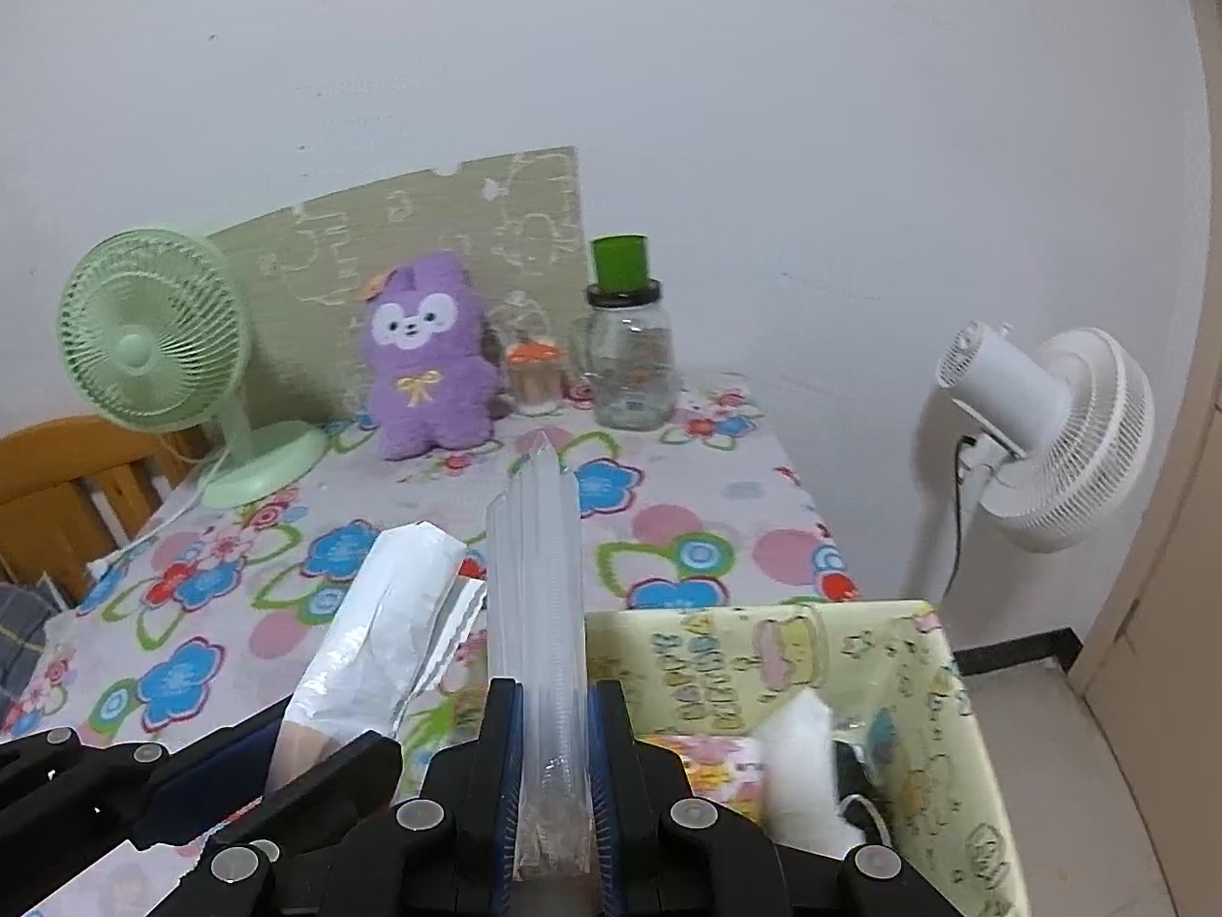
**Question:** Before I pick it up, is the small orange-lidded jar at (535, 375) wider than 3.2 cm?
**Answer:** Yes

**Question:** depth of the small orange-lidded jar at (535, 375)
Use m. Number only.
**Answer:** 0.613

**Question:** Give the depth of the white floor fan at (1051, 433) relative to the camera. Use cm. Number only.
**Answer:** 48.1

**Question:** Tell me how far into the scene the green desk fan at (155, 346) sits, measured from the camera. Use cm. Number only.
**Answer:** 44.0

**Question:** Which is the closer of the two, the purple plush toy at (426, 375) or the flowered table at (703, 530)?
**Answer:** flowered table

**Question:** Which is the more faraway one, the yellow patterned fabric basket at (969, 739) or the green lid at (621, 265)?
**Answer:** green lid

